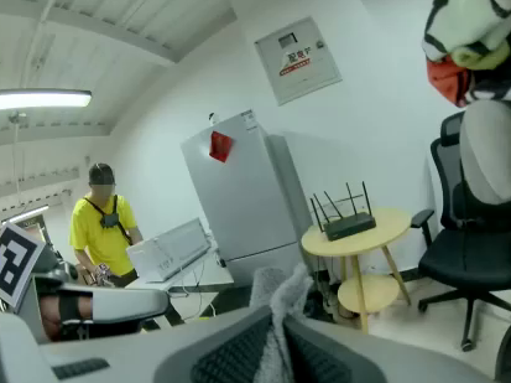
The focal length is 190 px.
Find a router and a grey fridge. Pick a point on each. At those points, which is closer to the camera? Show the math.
Router: pixel (345, 226), depth ≈ 90.2 cm
Grey fridge: pixel (251, 198), depth ≈ 112.2 cm
Depths: 90.2 < 112.2
Answer: router
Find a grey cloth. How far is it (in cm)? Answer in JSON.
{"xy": [280, 289], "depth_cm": 11.4}
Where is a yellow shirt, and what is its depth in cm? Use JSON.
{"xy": [107, 246], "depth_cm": 121.2}
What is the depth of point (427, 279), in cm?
122.3
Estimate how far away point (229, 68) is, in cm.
138.7
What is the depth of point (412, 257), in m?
1.262
